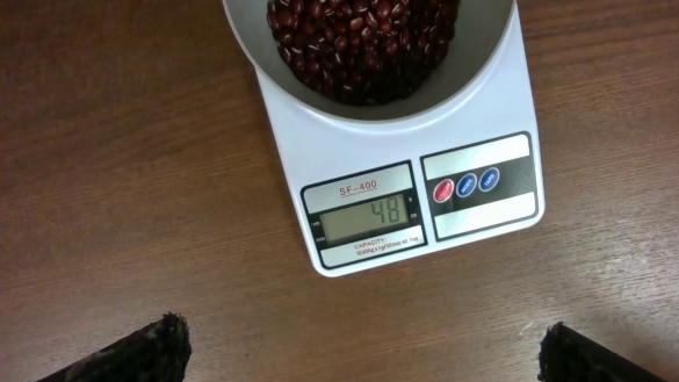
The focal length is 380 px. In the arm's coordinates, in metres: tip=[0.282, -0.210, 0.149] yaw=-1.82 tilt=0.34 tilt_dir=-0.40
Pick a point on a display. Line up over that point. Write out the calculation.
Display: pixel (377, 215)
Spot straight below the gripper: (358, 237)
Offset right in the picture ≈ 0.012 m
Offset up in the picture ≈ 0.013 m
Picture right, in the arm's axes = (cos(yaw), sin(yaw)) = (cos(-1.82), sin(-1.82)) = (-0.247, -0.969)
Picture up, in the arm's axes = (-sin(yaw), cos(yaw)) = (0.969, -0.247)
Move = offset right · picture right + offset up · picture up = 0.012 · (-0.247, -0.969) + 0.013 · (0.969, -0.247) = (0.010, -0.015) m
Goal = tip + move = (0.282, -0.210) + (0.010, -0.015) = (0.292, -0.225) m
Length of the move = √(0.010² + (-0.015)²) = 0.018 m
Lined up before the move (within 0.02 m)? 0.018 < 0.02, so yes
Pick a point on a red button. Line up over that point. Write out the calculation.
Red button: pixel (445, 189)
Spot straight below the gripper: (358, 237)
Offset right in the picture ≈ 0.052 m
Offset up in the picture ≈ 0.030 m
Picture right, in the arm's axes = (cos(yaw), sin(yaw)) = (cos(-1.82), sin(-1.82)) = (-0.247, -0.969)
Picture up, in the arm's axes = (-sin(yaw), cos(yaw)) = (0.969, -0.247)
Move = offset right · picture right + offset up · picture up = 0.052 · (-0.247, -0.969) + 0.030 · (0.969, -0.247) = (0.016, -0.058) m
Goal = tip + move = (0.282, -0.210) + (0.016, -0.058) = (0.298, -0.268) m
Length of the move = √(0.016² + (-0.058)²) = 0.060 m
Lined up before the move (within 0.02 m)? 0.060 ≥ 0.02, so no
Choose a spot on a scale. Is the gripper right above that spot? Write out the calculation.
Scale: pixel (416, 185)
Spot straight below the gripper: (358, 237)
Offset right in the picture ≈ 0.034 m
Offset up in the picture ≈ 0.032 m
Picture right, in the arm's axes = (cos(yaw), sin(yaw)) = (cos(-1.82), sin(-1.82)) = (-0.247, -0.969)
Picture up, in the arm's axes = (-sin(yaw), cos(yaw)) = (0.969, -0.247)
Move = offset right · picture right + offset up · picture up = 0.034 · (-0.247, -0.969) + 0.032 · (0.969, -0.247) = (0.023, -0.041) m
Goal = tip + move = (0.282, -0.210) + (0.023, -0.041) = (0.305, -0.251) m
Length of the move = √(0.023² + (-0.041)²) = 0.047 m
Lined up (within 0.02 m)? 0.047 ≥ 0.02, so no
